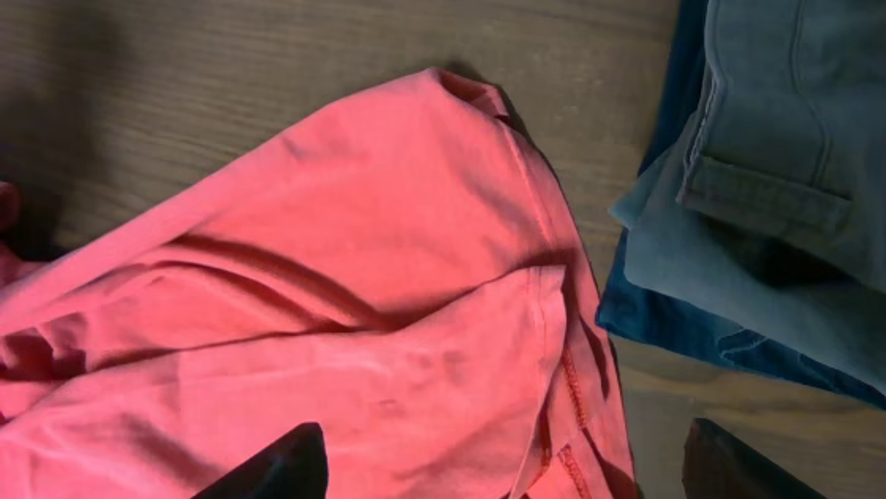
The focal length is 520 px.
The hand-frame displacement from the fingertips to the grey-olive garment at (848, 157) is 10.9 centimetres to the right, 3.8 centimetres up and 9.0 centimetres forward.
